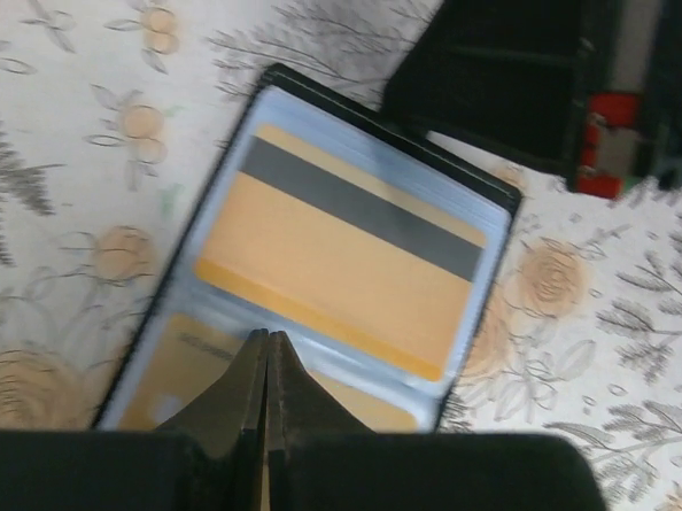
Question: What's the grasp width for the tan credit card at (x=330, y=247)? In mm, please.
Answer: 54mm

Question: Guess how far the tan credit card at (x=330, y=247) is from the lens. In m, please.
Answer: 0.157m

